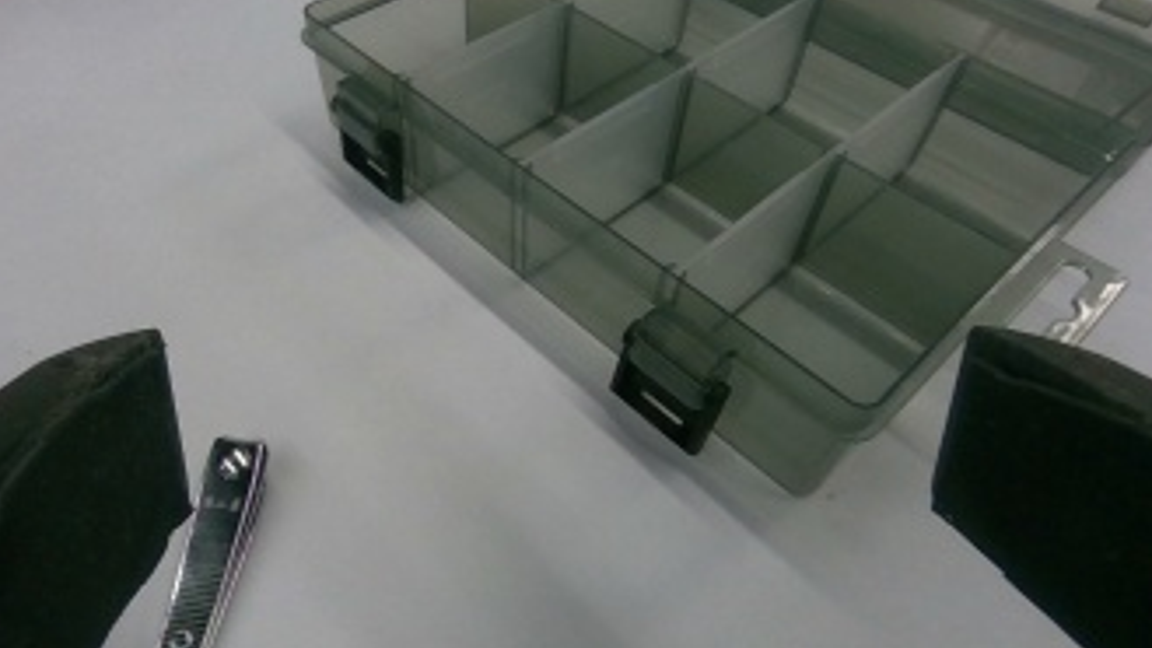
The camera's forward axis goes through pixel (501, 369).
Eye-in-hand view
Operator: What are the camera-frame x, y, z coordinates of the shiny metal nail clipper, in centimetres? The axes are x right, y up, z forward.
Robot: (-6.1, -3.8, 16.4)
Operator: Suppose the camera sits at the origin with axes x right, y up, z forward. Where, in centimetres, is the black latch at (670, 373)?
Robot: (3.8, -0.1, 16.9)
